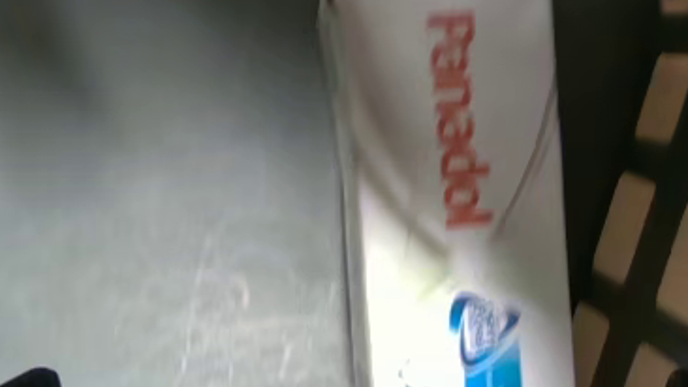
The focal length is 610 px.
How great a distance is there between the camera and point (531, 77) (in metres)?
0.14

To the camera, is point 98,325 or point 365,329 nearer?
point 365,329

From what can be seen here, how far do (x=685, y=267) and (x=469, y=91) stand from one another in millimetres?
62

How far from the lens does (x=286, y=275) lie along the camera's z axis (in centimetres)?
16.6

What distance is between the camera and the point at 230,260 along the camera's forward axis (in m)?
0.16

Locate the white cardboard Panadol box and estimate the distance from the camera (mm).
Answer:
[459,224], 138 mm

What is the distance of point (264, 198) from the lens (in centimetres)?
16.0

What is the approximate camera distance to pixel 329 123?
157 mm

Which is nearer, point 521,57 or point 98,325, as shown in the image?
point 521,57

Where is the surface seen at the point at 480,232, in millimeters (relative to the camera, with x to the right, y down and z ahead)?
(31, 9, 139)

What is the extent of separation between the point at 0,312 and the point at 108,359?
29 mm

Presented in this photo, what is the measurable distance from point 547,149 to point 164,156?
9.3 cm

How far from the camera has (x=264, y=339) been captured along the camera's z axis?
16.9 centimetres

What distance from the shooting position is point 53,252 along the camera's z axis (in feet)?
0.51

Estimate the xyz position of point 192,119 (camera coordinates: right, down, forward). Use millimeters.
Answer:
(-37, -18, 152)

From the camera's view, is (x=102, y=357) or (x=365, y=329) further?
(x=102, y=357)

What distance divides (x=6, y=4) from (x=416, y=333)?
4.71 inches

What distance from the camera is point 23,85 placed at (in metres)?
0.14
